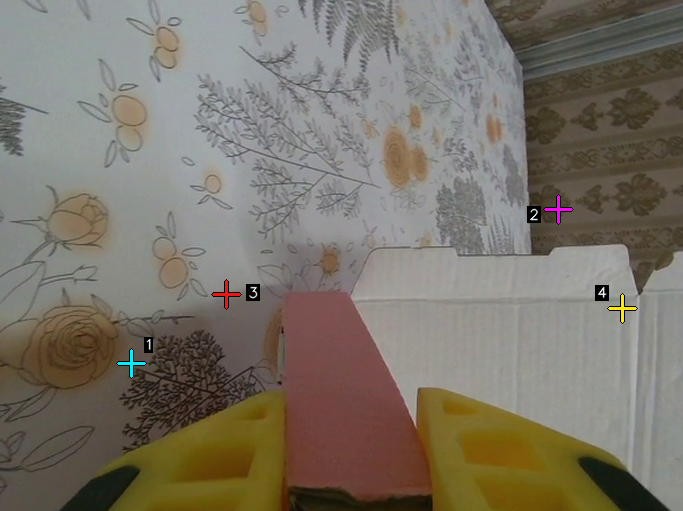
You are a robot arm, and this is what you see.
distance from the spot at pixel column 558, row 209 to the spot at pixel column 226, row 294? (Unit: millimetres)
717
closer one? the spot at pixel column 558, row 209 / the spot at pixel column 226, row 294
spot at pixel column 226, row 294
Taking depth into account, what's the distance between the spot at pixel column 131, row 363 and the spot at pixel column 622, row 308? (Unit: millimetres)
217
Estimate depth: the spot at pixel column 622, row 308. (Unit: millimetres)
213
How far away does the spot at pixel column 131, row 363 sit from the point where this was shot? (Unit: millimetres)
157
